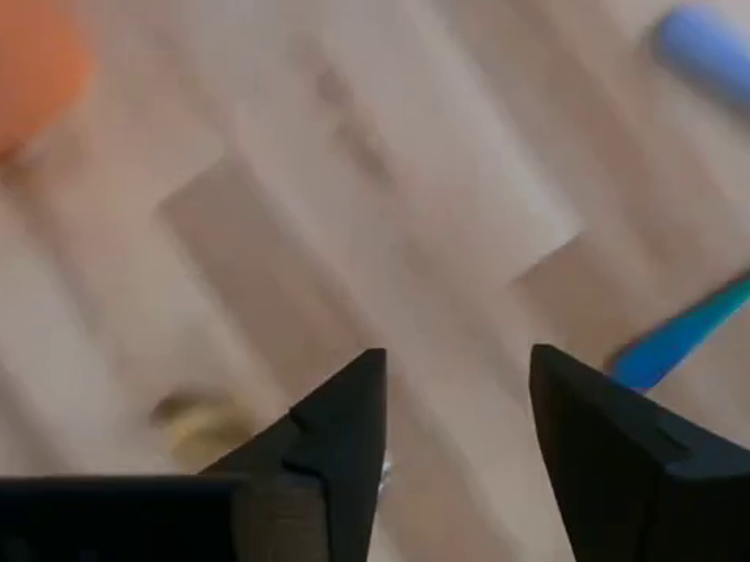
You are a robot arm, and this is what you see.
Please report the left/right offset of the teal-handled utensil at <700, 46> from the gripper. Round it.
9 cm to the right

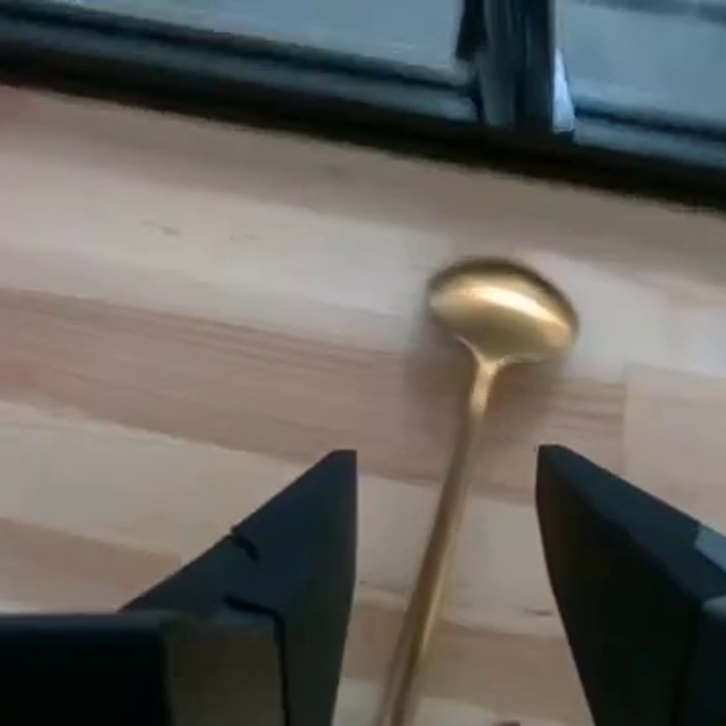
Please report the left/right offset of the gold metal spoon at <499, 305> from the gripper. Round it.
2 cm to the right

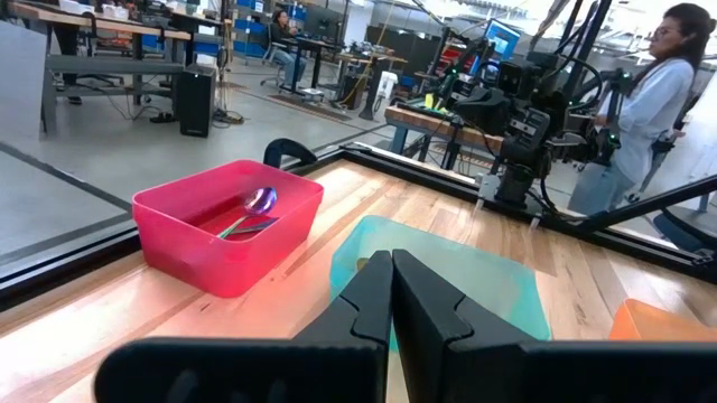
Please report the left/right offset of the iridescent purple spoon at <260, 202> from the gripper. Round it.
14 cm to the left

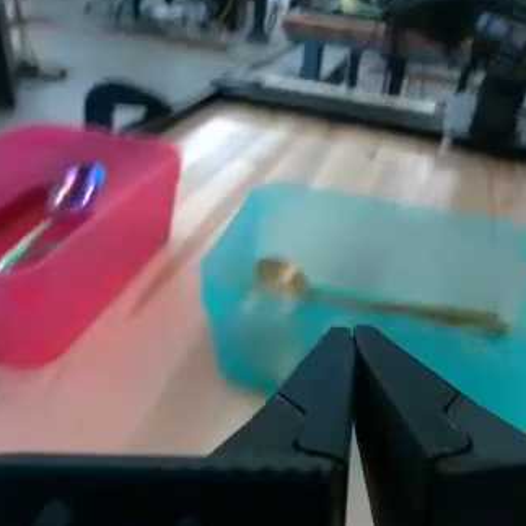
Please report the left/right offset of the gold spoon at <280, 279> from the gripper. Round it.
3 cm to the left

